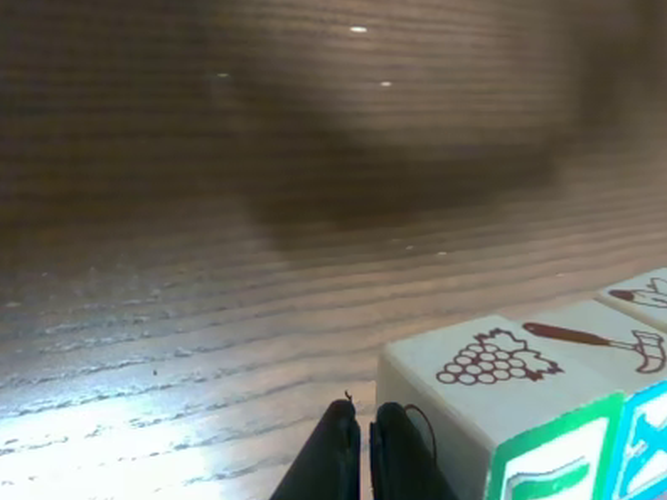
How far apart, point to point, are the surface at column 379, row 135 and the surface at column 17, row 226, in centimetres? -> 9.9 centimetres
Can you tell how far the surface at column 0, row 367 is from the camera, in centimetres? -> 12.8 centimetres
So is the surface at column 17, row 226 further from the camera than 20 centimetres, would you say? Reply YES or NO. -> NO
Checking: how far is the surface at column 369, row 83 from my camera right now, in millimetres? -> 163 millimetres
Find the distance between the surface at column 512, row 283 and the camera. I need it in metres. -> 0.201 metres
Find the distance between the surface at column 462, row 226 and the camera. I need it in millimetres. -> 187 millimetres
